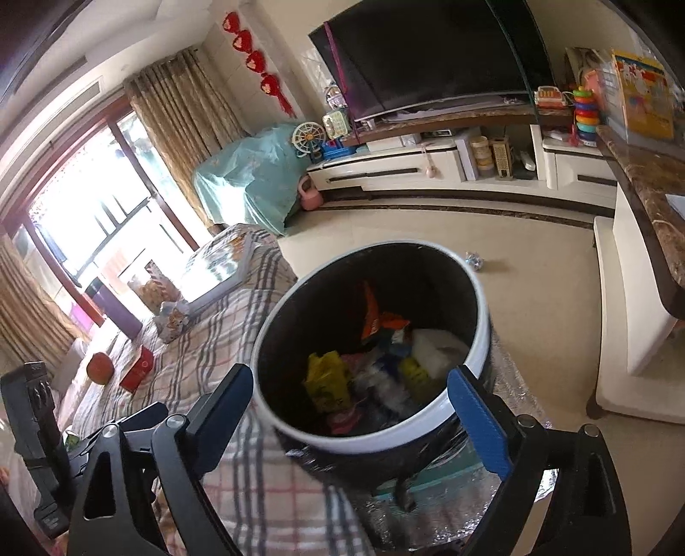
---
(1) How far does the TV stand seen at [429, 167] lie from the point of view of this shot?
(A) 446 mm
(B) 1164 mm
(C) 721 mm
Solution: B
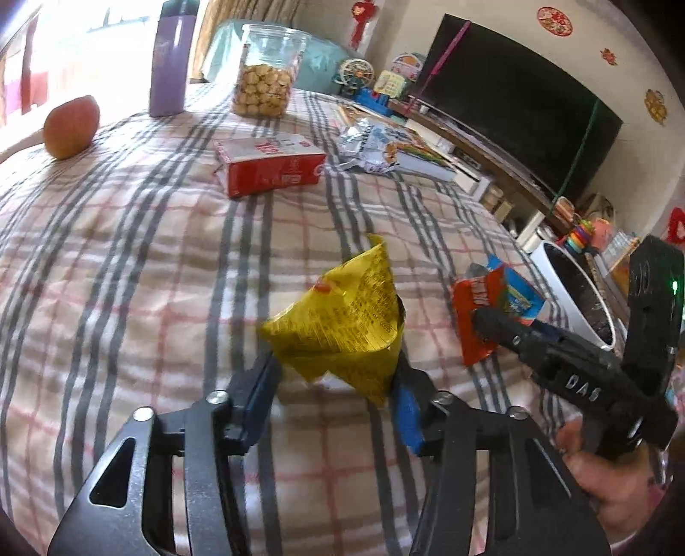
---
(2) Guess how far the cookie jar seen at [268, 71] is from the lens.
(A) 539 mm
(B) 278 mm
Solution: B
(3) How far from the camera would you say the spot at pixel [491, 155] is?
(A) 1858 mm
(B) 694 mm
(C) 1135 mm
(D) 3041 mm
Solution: C
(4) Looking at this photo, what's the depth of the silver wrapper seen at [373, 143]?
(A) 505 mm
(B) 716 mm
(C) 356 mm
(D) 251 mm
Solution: D
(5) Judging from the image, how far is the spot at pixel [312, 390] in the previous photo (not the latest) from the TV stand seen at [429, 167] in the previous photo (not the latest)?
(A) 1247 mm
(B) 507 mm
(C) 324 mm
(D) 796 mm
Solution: A
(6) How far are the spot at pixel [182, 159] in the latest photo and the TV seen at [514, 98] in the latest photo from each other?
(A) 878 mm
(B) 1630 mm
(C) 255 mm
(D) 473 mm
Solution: B
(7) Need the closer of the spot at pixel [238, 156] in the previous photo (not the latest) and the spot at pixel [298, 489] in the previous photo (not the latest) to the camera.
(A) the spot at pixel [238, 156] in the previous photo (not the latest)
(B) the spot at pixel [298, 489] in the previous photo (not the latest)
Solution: B
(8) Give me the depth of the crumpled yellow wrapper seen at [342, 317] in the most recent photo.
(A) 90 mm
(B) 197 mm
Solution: A
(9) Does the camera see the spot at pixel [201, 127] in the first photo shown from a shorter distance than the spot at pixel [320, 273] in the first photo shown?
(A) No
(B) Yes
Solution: A
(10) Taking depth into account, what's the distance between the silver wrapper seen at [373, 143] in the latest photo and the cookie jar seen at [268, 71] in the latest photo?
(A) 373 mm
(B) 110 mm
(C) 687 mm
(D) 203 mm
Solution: D
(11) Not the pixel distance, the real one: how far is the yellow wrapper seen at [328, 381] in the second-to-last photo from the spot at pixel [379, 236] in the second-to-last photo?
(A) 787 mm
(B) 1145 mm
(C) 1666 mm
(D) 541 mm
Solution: B
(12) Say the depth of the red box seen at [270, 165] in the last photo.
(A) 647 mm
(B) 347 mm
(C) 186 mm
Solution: C
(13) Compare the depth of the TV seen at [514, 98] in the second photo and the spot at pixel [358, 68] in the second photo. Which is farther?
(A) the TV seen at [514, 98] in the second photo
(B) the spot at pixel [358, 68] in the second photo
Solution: B
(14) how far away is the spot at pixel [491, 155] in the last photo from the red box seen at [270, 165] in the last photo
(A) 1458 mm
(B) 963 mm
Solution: A
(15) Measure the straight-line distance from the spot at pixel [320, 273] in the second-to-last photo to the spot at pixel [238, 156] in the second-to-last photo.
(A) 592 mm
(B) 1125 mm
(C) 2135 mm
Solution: C
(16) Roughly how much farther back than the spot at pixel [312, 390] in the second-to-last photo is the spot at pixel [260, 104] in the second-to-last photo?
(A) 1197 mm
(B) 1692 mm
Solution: B
